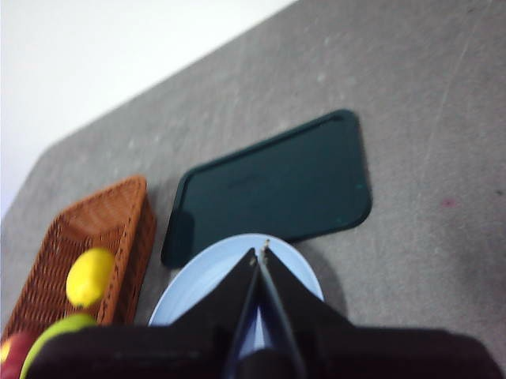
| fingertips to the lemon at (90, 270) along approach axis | 258mm |
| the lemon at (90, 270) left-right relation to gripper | Left |
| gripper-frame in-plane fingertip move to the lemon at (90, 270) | 201mm left, then 173mm down |
